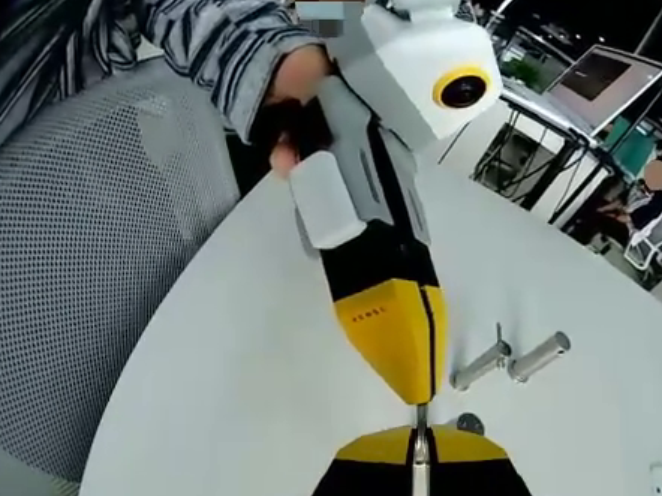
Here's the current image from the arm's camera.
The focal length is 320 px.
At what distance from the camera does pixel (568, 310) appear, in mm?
~327 millimetres
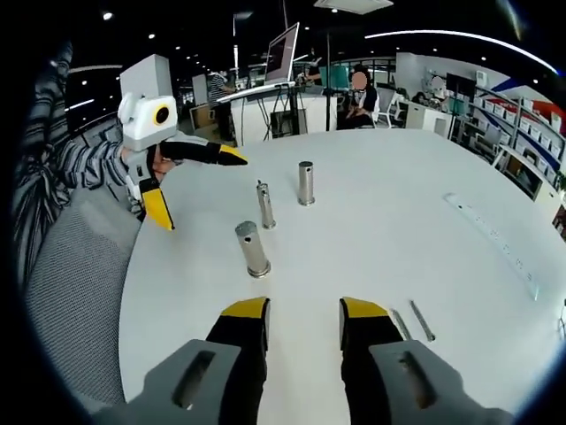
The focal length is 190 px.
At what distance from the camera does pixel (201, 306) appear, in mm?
~165 millimetres
